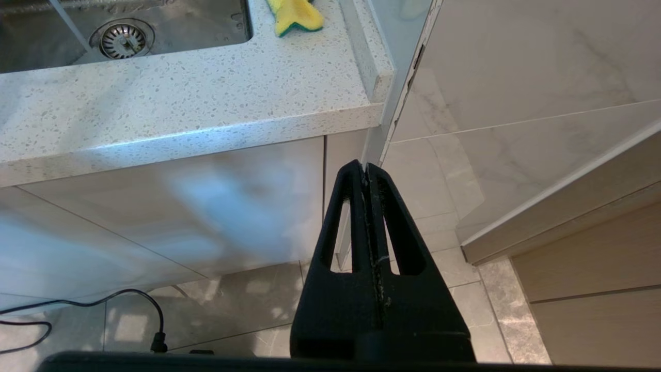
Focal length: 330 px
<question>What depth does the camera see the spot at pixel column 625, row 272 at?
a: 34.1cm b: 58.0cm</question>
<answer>b</answer>
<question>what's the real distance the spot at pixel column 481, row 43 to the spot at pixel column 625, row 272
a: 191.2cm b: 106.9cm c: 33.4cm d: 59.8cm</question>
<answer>d</answer>
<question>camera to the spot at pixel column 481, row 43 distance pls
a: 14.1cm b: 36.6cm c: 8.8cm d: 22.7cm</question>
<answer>d</answer>
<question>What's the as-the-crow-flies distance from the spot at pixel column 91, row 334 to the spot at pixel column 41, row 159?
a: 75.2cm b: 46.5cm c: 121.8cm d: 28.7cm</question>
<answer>a</answer>
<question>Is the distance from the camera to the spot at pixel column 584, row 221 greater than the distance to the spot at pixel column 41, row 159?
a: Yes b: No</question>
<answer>a</answer>
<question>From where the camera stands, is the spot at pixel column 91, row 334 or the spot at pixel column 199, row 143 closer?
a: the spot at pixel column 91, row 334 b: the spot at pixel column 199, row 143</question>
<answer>b</answer>
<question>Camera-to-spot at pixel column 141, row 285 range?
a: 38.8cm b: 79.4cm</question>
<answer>b</answer>
